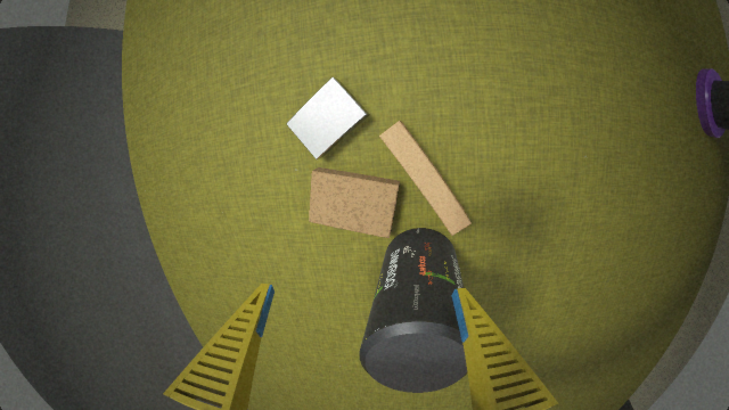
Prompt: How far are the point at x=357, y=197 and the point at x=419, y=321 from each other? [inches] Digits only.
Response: 4.6

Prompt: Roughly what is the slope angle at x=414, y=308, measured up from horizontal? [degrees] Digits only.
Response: 90

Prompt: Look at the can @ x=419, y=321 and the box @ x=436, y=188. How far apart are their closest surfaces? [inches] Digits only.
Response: 0.4

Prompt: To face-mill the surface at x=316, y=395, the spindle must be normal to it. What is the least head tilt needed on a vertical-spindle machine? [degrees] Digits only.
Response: 0

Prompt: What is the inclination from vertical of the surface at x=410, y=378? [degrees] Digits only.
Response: 90

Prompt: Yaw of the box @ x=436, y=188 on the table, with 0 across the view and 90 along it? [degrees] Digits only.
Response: 51

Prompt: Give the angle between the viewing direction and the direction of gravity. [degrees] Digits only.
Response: 22

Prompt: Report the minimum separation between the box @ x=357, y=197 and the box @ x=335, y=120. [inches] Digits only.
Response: 0.4

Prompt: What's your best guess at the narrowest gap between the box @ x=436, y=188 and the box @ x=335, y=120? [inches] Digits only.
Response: 0.7

